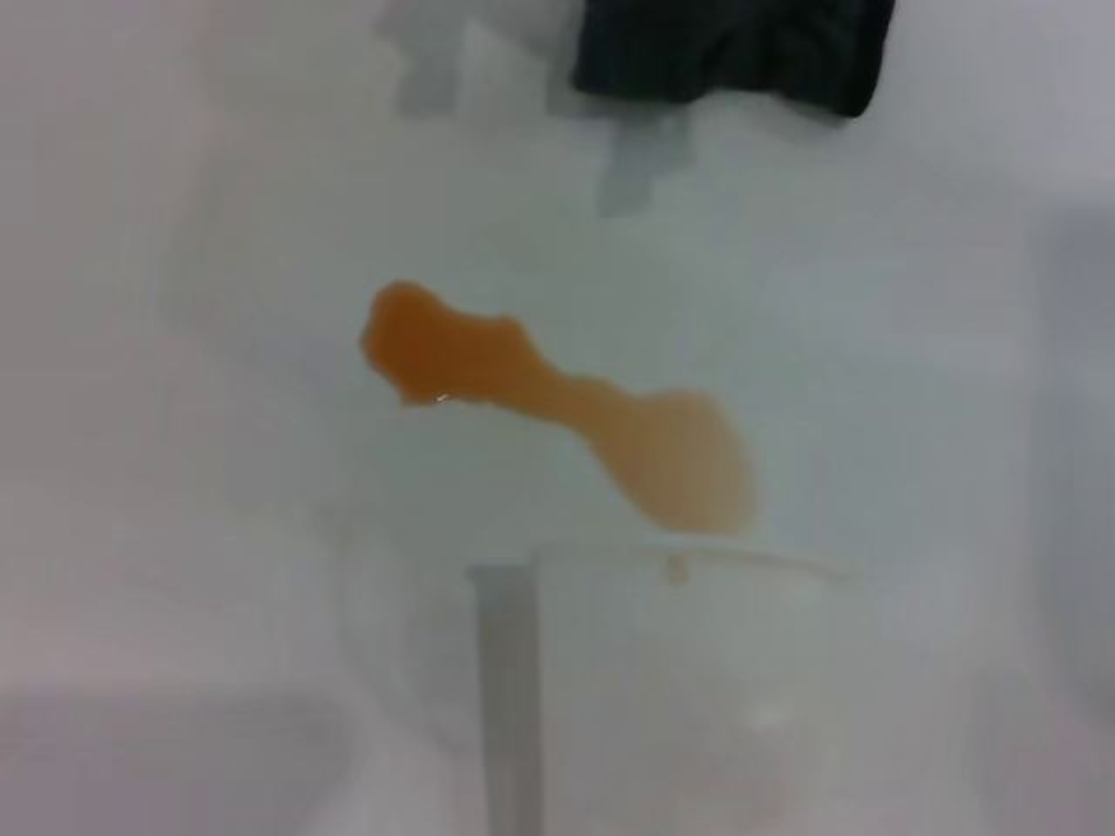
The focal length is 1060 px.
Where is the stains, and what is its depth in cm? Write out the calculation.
Position in the image: (558, 404)
Edges: (371, 309), (755, 495)
Span in pixels = sqrt((755 - 371)**2 + (495 - 309)**2) = 427 px
True span ~ 12.2 cm
Depth = focal length * true span / span in pixels = 1060 * 12.2 / 427 = 30.3 cm
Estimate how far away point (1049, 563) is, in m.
0.31
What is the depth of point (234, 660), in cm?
26.1
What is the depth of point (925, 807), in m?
0.28
